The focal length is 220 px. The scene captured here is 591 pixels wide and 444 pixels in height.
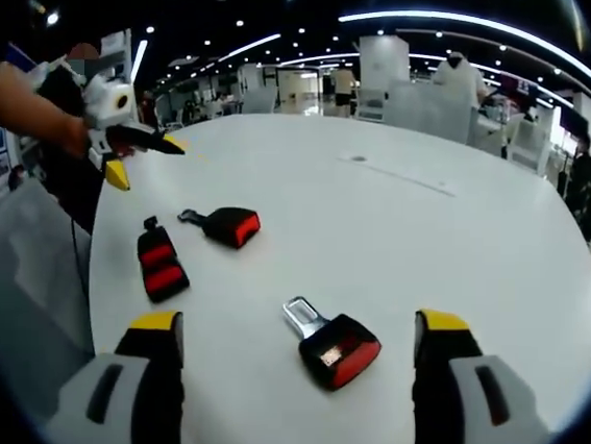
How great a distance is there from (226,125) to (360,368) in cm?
134.4

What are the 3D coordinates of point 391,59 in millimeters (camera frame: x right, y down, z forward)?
(2134, -3508, 3501)

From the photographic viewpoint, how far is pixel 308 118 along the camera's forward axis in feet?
3.75

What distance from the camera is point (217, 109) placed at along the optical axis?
443.1 centimetres

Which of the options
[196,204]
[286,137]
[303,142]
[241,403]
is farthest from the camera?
[286,137]

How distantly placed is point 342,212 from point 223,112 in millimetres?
5171

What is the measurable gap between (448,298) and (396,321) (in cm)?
7.1

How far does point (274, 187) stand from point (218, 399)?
1.169ft

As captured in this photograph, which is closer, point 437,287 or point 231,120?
point 437,287

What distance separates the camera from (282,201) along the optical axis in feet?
1.19

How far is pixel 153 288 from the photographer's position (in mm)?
186

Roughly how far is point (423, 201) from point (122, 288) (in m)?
0.49

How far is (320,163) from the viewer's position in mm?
514

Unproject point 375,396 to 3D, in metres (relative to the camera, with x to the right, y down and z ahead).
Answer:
(0.061, 0.131, 0.118)

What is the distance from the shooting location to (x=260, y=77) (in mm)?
5059

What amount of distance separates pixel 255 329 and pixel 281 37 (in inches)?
243.23

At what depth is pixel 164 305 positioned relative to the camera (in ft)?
0.63

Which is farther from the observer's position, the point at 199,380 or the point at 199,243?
the point at 199,243

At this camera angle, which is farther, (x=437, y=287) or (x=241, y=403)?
(x=437, y=287)

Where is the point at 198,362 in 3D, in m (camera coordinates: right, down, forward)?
(-0.081, 0.120, 0.146)

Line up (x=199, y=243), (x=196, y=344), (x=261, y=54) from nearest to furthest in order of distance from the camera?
(x=196, y=344), (x=199, y=243), (x=261, y=54)

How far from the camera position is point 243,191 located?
0.41 m

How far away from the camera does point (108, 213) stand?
378mm
